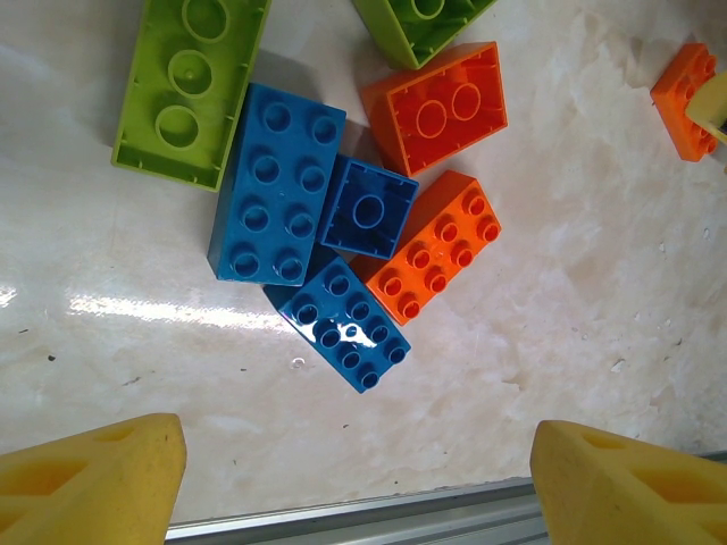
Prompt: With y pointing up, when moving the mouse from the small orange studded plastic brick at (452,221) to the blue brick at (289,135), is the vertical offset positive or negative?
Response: positive

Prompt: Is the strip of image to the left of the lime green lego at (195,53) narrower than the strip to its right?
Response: yes

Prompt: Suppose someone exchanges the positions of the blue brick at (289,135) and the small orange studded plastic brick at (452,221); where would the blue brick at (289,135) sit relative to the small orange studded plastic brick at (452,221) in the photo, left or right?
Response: right

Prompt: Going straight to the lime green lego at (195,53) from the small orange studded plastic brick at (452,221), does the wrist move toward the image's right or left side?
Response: left

